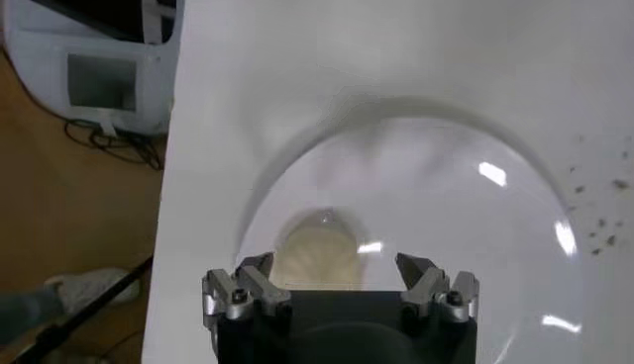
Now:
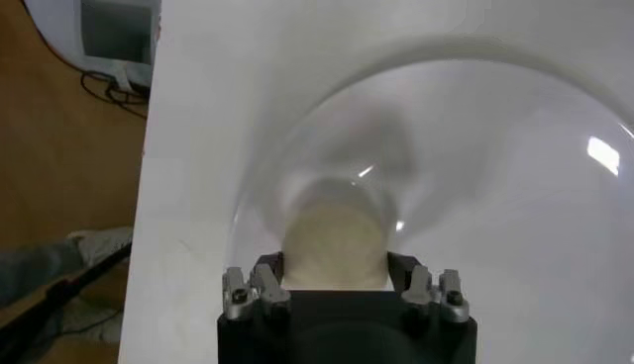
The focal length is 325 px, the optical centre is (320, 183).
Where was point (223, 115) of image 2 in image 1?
[223, 162]
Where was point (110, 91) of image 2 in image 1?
[94, 137]
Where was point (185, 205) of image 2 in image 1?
[195, 236]
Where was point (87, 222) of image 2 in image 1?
[67, 265]
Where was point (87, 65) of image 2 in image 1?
[72, 114]
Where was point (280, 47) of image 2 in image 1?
[266, 109]
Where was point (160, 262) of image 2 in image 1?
[175, 286]
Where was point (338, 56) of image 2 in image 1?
[310, 114]
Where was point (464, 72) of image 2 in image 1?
[402, 124]
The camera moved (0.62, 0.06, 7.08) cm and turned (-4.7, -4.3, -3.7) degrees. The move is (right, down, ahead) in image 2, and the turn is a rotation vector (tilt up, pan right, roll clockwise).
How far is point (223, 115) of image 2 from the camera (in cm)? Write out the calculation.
Same point in image 1: (223, 162)
Lens distortion: small
With the camera's turn undone = (223, 162) rotated by (4.7, 4.3, 3.7) degrees = (251, 130)
Shift in x = 251 - 223 = 28 px
Pixels from centre = 251 - 320 = -69 px
Depth = (focal length · move right - pixels from centre · move ahead) / shift = (325 · 0.62 - (-69) · 7.08) / 28 = (201.5 - (-488.52)) / 28 = 690.02 / 28 = 24.6 cm
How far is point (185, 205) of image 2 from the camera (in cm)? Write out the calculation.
Same point in image 1: (195, 236)
Lens distortion: small
With the camera's turn undone = (195, 236) rotated by (4.7, 4.3, 3.7) degrees = (221, 201)
Shift in x = 221 - 185 = 36 px
Pixels from centre = 221 - 320 = -99 px
Depth = (focal length · move right - pixels from centre · move ahead) / shift = (325 · 0.62 - (-99) · 7.08) / 36 = (201.5 - (-700.92)) / 36 = 902.42 / 36 = 25.1 cm
